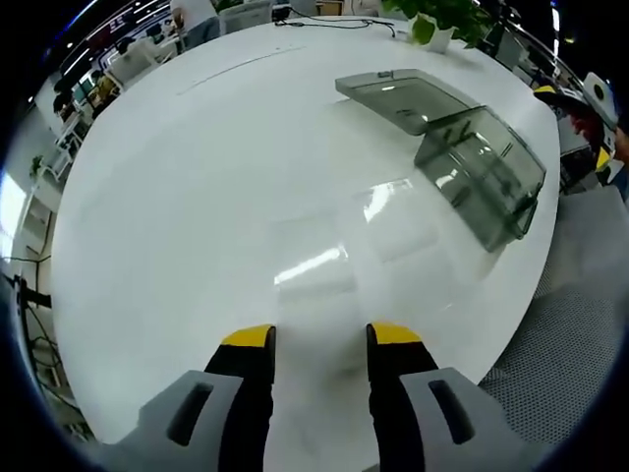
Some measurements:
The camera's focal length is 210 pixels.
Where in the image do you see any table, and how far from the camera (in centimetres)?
186,197, 16.0 centimeters

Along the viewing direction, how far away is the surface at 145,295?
12.5 centimeters.

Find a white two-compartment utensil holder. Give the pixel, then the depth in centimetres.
No white two-compartment utensil holder in view, so I can't say.

